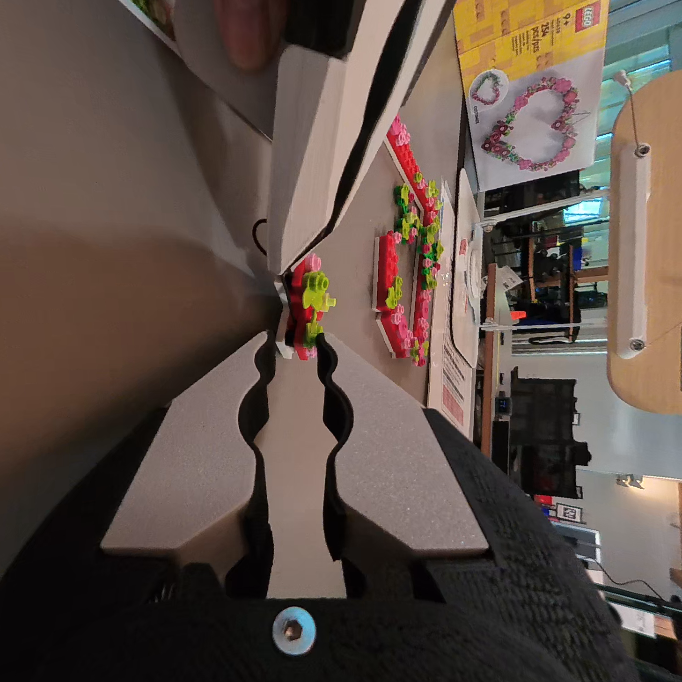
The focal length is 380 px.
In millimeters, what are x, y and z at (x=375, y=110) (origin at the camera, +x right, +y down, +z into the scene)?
(9, -67, 119)

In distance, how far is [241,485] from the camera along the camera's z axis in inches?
2.80

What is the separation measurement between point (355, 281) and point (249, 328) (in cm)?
10.1

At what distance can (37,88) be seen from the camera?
3.26 inches

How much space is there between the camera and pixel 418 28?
114mm

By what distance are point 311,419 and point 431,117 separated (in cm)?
33.8

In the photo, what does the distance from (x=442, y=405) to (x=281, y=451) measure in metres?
0.264

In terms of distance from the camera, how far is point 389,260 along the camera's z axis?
0.832ft

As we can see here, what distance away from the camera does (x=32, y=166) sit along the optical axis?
8.1cm

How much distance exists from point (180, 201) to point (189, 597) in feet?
0.357

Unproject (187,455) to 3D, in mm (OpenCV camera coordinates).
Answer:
(-34, 25, 77)

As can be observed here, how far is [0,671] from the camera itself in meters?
0.041

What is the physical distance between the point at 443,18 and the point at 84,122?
11.3cm

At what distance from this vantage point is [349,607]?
0.050 metres

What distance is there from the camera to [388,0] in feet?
0.294

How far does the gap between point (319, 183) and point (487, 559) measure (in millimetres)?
96

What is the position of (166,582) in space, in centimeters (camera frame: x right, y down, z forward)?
(-2.9, 4.0, 5.6)

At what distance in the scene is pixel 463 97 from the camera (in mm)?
527
